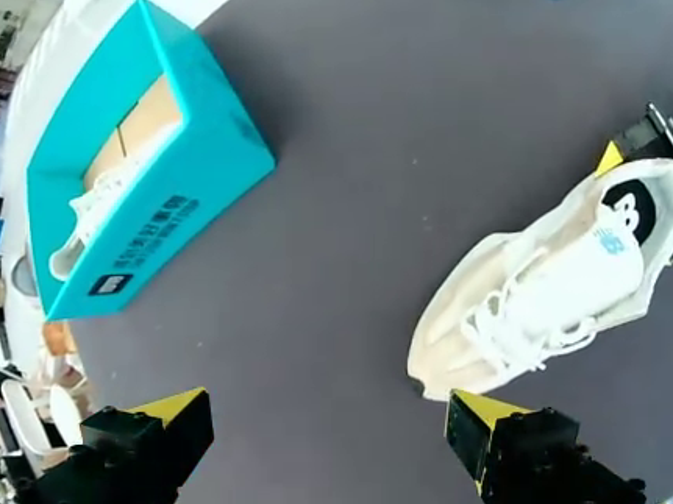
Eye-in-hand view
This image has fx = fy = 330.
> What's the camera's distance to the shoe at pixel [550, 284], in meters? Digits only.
0.18
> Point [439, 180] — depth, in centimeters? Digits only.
30
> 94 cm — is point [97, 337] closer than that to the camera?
yep
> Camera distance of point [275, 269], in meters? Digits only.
0.35
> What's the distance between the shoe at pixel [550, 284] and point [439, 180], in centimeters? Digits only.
15
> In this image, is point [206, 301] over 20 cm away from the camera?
yep
